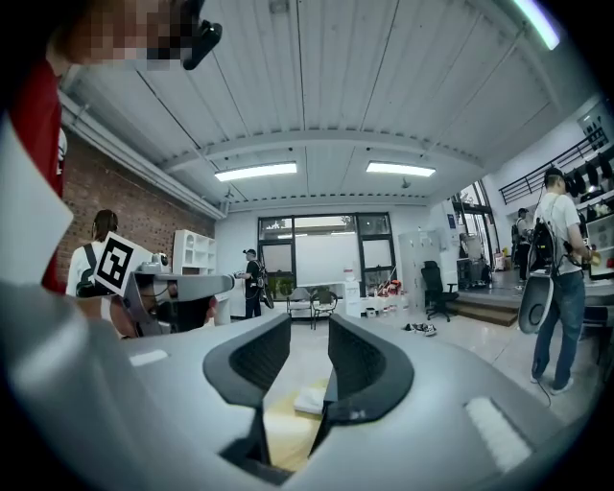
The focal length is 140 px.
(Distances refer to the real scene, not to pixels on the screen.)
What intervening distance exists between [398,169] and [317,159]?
1.19m

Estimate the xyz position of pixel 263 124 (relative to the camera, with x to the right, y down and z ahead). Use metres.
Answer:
(-0.538, -1.341, 1.334)

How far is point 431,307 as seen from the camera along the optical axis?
2299 millimetres

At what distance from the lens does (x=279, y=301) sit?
312.4 centimetres

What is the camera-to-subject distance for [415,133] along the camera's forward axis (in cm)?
137.5

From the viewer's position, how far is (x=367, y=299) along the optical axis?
2.79 meters

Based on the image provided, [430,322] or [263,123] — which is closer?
[263,123]

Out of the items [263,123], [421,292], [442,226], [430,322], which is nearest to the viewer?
[263,123]

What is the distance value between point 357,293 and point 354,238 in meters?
1.35

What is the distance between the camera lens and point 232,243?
10.489 ft

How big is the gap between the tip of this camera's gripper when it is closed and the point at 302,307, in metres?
2.76

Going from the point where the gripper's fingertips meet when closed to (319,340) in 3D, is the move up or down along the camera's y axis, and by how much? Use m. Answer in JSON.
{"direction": "down", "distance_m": 1.442}

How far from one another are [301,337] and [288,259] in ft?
5.66

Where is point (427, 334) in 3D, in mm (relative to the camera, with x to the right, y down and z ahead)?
(1633, 1299, 1473)

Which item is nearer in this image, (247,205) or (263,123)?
(263,123)

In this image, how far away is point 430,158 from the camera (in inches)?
67.21

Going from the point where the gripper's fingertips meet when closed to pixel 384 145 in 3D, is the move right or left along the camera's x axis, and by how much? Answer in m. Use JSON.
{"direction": "right", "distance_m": 0.918}

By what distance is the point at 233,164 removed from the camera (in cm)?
193.0

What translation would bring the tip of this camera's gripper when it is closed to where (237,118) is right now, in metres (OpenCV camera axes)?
(-0.792, -1.401, 1.083)

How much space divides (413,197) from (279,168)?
340.2 centimetres

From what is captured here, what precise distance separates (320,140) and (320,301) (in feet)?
8.59

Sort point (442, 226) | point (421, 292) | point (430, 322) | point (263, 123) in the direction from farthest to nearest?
1. point (442, 226)
2. point (421, 292)
3. point (430, 322)
4. point (263, 123)

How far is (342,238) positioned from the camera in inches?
133.38

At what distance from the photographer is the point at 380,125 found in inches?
53.14

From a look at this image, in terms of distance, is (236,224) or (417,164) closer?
(417,164)

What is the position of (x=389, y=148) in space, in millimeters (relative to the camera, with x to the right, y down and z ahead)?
(998, -1188, 1512)

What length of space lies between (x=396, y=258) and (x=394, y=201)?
1.38 metres
